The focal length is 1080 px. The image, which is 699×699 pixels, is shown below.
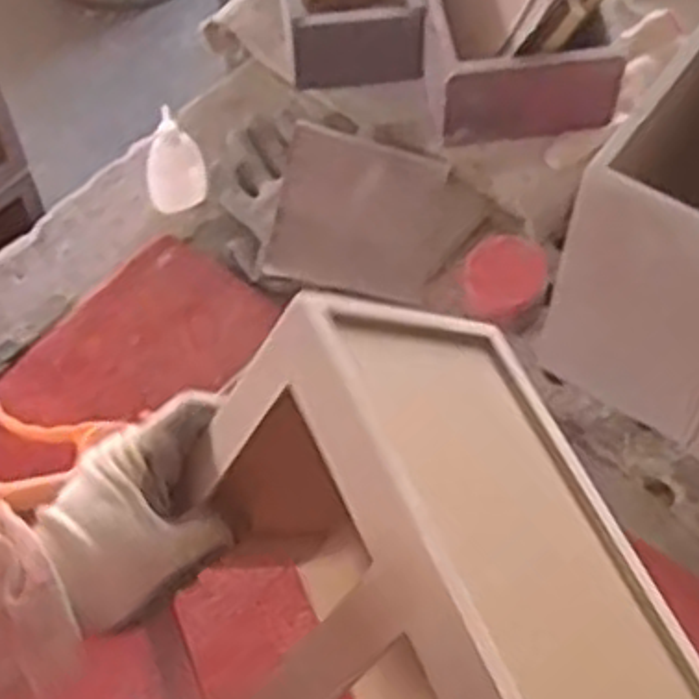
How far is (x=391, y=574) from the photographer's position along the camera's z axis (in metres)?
0.401

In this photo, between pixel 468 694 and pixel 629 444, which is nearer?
pixel 468 694

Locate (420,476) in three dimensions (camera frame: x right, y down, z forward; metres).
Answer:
(0.029, 0.052, 0.440)

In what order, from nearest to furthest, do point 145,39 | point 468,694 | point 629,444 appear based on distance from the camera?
point 468,694 → point 629,444 → point 145,39

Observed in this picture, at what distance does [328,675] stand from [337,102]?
1.897 feet

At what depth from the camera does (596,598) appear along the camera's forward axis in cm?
44.3

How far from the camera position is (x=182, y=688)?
1.646ft

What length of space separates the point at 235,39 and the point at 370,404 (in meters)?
0.595

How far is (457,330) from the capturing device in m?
0.522

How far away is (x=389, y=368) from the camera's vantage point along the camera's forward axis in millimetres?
473

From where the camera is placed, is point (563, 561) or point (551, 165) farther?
point (551, 165)

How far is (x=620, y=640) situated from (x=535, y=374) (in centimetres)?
37.7

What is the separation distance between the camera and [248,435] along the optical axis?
1.613 feet

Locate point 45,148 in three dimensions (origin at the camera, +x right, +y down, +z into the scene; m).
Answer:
(-0.538, -0.352, 1.980)

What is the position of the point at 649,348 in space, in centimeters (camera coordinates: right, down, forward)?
(19.8, 0.0, 71.1)

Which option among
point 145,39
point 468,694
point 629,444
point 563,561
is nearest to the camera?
point 468,694

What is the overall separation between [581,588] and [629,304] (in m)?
0.290

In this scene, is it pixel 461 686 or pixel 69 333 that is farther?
pixel 69 333

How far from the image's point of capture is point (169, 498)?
515mm

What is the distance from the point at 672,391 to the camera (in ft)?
2.358

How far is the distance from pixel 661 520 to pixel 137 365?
383 mm

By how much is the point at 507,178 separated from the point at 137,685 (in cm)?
46.5

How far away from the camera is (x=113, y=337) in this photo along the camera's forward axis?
79.6 cm
